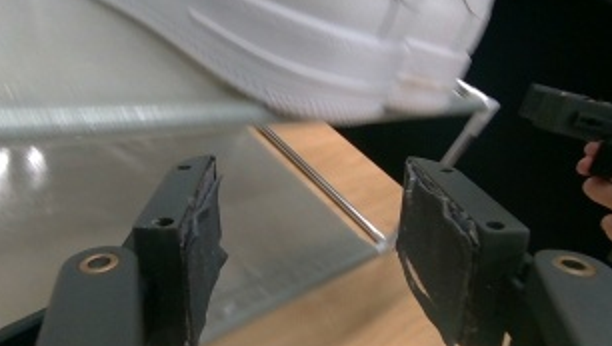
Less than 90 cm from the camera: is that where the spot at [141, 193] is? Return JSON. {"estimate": true}
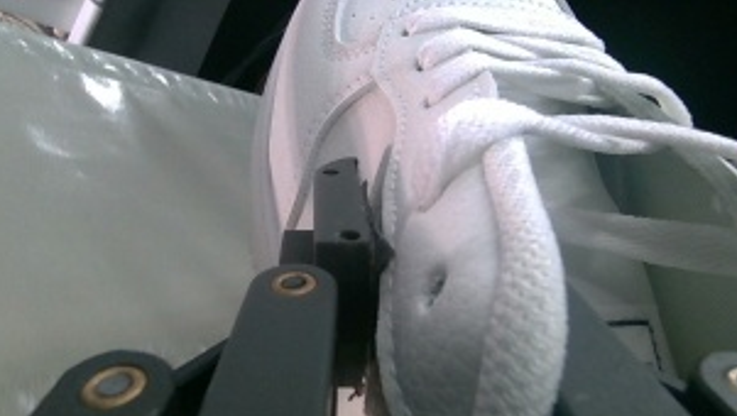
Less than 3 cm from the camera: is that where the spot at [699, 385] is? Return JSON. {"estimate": false}
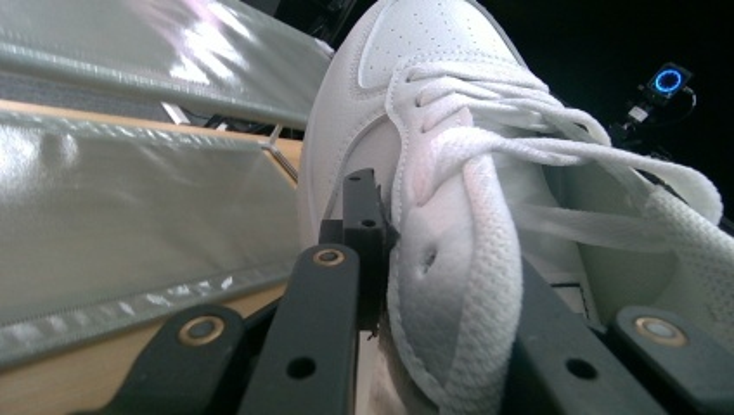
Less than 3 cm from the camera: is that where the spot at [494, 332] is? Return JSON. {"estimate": false}
